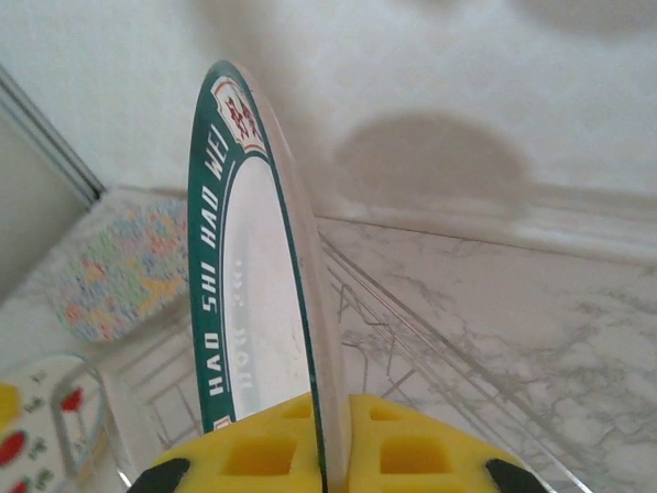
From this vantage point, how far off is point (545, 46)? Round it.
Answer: ~33 cm
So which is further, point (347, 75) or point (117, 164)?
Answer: Point (117, 164)
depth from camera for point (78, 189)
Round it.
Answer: ~84 cm
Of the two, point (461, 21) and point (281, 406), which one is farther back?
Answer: Point (461, 21)
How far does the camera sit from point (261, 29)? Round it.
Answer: ~42 cm
